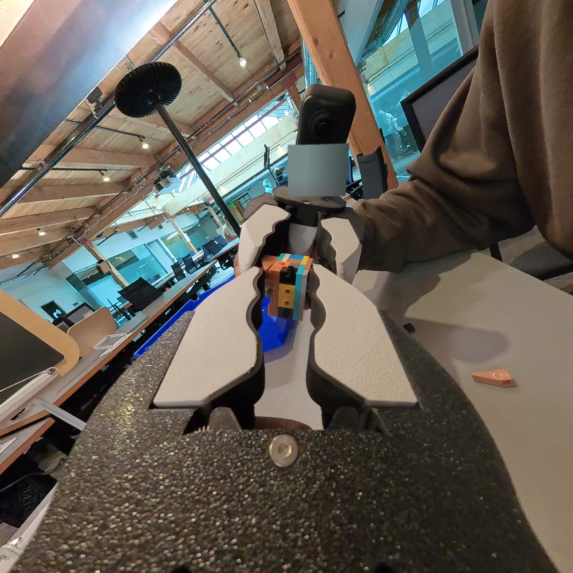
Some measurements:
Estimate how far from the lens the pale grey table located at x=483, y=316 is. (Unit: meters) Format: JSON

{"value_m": 0.25}

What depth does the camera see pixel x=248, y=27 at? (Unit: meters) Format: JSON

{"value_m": 3.83}

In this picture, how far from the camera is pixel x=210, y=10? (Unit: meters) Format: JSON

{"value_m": 3.15}

